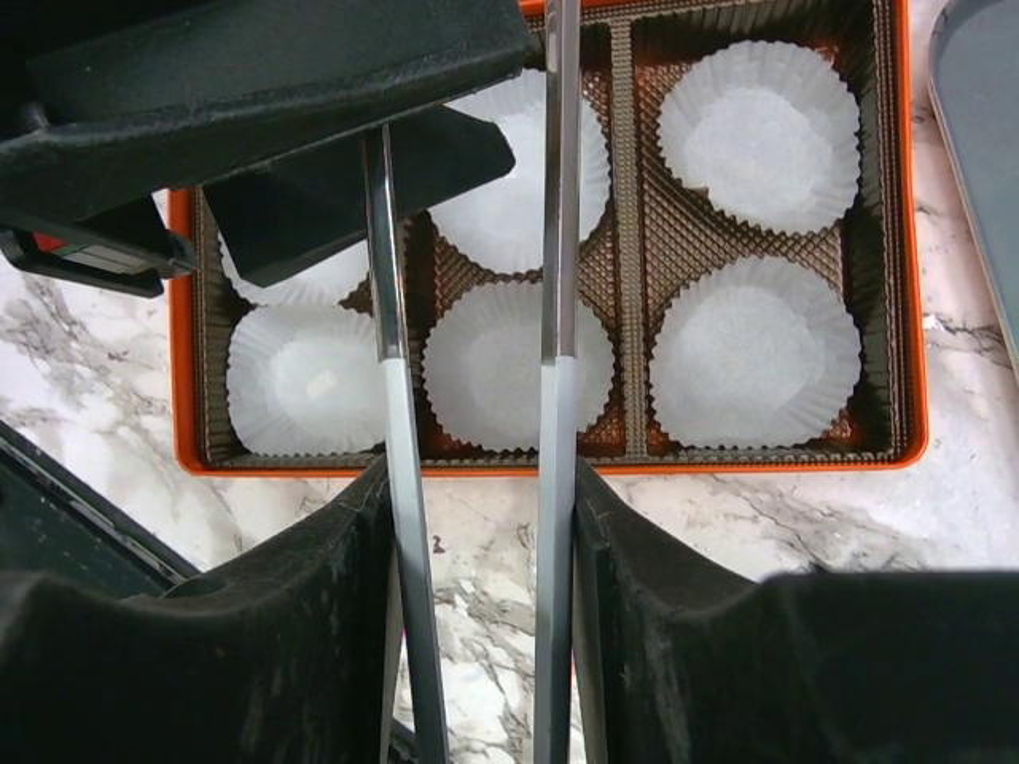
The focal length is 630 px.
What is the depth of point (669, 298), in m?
0.29
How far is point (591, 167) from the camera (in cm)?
29.1
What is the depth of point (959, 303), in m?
0.28
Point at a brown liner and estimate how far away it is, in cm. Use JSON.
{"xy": [659, 237], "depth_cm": 29.5}
